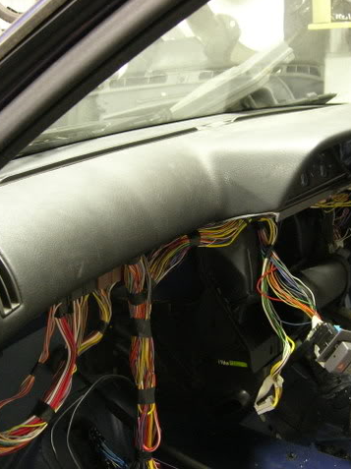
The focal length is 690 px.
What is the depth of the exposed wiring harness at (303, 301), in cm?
125.0
